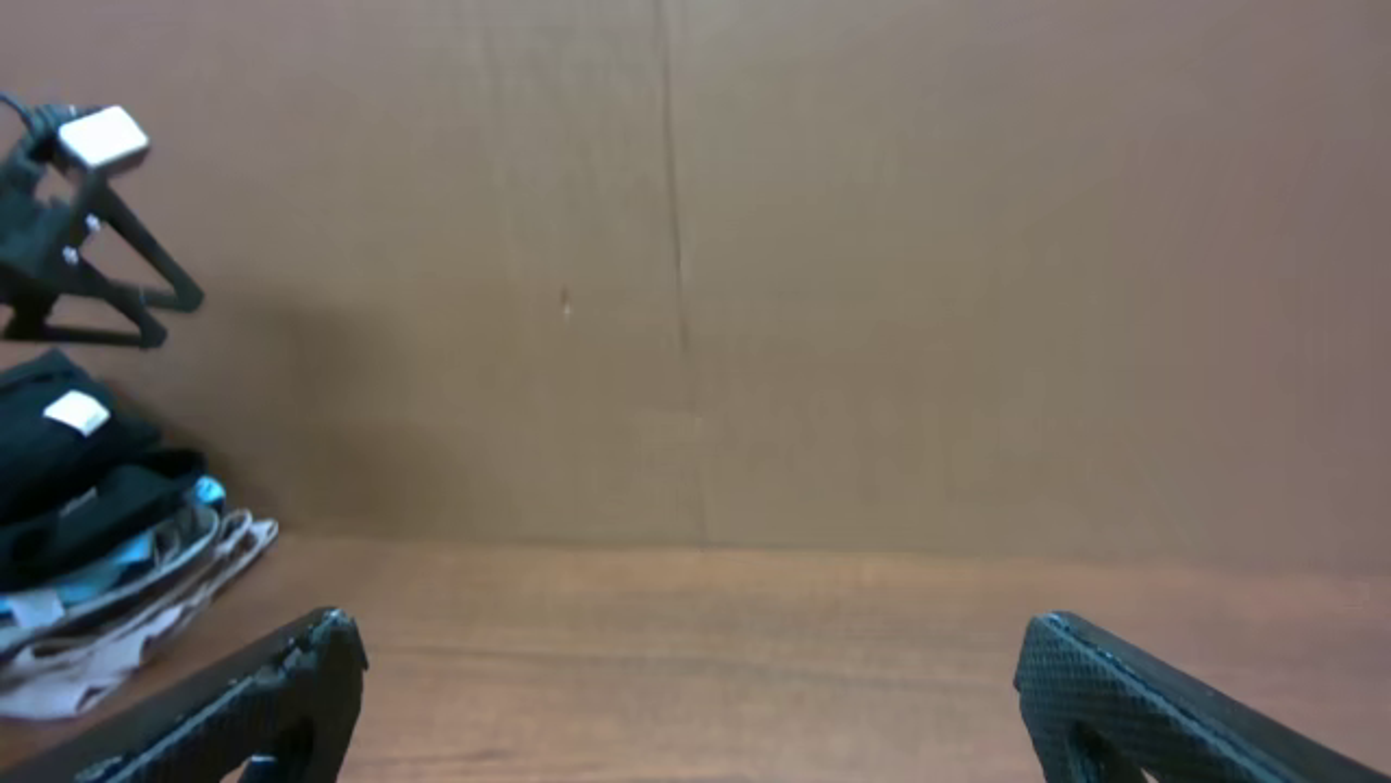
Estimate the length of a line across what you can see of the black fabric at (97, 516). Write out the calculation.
True size ≈ 5.0 cm
Opposite edges: (85, 492), (113, 546)
Size in the image = √((113 - 85)² + (546 - 492)²) = 61 px
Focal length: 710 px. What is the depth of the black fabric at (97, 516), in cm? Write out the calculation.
Distance from the camera = focal length × true size / size in the image = 710 × 5.0 / 61 = 58.2 cm
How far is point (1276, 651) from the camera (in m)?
0.48
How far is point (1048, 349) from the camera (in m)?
0.55
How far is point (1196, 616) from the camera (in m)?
0.52
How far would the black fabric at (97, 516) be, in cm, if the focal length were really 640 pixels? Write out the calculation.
Distance from the camera = focal length × true size / size in the image = 640 × 5.0 / 61 = 52.5 cm
